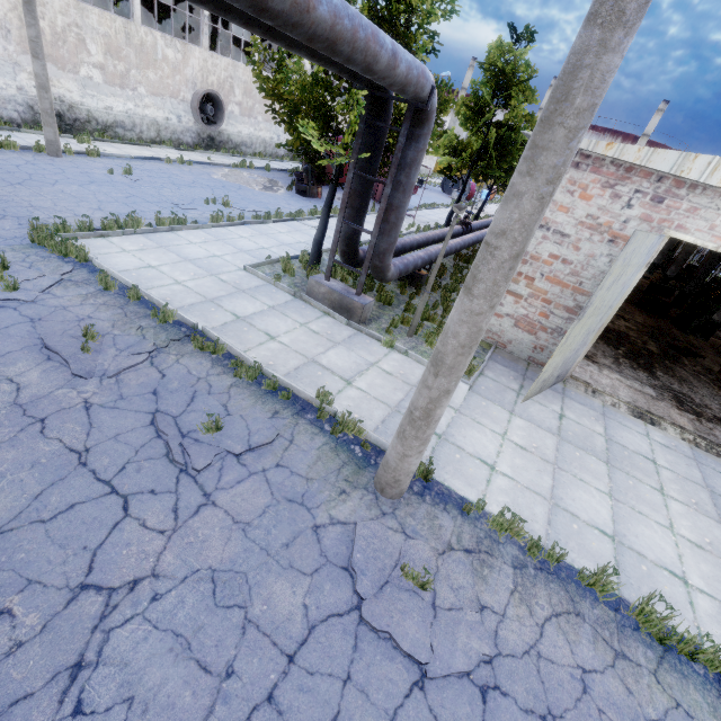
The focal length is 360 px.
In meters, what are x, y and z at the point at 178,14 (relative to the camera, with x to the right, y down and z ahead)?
(-17.71, -33.72, 35.09)

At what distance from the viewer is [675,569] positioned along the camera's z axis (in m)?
5.43

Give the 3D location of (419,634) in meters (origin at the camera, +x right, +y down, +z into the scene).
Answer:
(0.62, 2.88, 3.78)

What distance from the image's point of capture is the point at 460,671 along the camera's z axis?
11.8 ft

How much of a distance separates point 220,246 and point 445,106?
7428 millimetres

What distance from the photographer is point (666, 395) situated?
34.4 feet

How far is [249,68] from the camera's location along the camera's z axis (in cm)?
2433

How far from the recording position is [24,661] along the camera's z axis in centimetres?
290

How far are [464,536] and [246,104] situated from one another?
30.4 meters

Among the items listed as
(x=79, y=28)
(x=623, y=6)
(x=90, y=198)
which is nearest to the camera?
(x=623, y=6)

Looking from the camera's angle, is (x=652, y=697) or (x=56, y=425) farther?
(x=56, y=425)

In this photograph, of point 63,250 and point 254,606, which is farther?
point 63,250

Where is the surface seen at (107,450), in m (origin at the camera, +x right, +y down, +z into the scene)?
(-3.23, 1.14, 4.61)

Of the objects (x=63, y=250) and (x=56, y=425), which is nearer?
(x=56, y=425)

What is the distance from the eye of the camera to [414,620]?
3.90m

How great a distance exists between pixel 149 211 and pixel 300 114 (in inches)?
258

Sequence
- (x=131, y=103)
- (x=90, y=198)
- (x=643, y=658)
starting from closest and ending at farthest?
(x=643, y=658) < (x=90, y=198) < (x=131, y=103)

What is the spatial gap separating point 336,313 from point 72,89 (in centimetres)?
1953

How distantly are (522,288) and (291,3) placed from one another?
26.0 ft

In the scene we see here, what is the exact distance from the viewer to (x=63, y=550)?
3.60 metres

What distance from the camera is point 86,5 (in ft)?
53.7

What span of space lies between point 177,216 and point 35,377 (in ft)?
29.4

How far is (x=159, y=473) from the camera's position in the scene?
4527 mm
